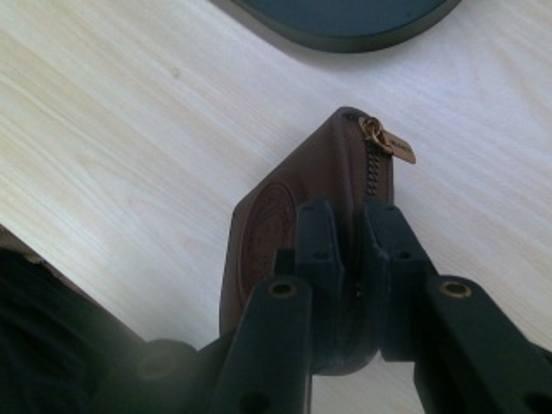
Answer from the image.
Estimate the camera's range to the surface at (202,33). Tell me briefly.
Roughly 21.7 centimeters from the viewpoint.

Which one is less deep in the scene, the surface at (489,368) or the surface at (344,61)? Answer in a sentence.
The nearer one is the surface at (489,368).

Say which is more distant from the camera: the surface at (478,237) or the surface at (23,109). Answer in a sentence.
It would be the surface at (23,109).

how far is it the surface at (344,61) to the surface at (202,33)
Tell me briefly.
Around 8.2 centimeters.

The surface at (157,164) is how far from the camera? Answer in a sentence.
The surface at (157,164) sits about 23.3 centimeters away.

